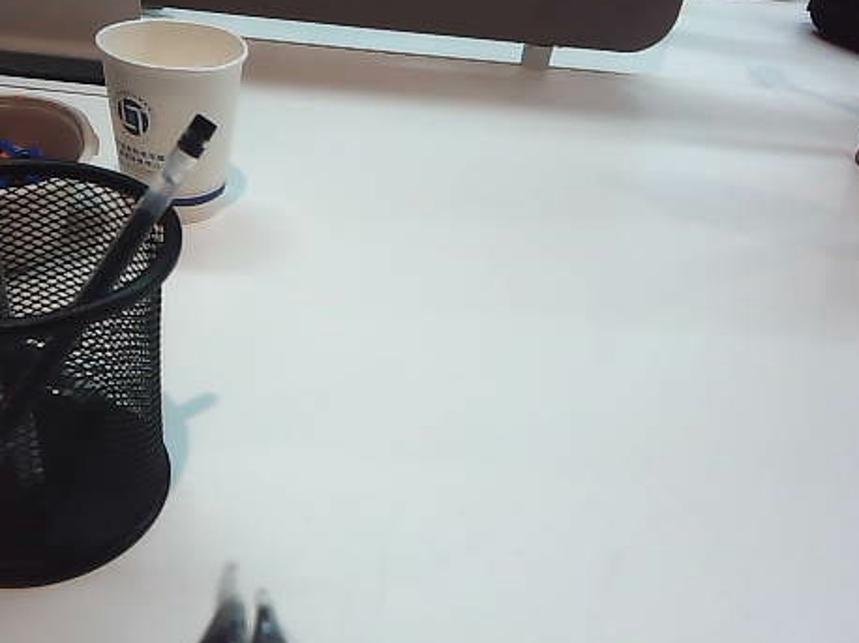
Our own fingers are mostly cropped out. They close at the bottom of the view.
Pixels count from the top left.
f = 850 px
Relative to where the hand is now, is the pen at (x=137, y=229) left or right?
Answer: left
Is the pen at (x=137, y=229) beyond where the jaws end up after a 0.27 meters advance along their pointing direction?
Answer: No.
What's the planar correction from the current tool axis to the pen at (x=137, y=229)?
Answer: Left by 0.047 meters, down by 0.030 meters.
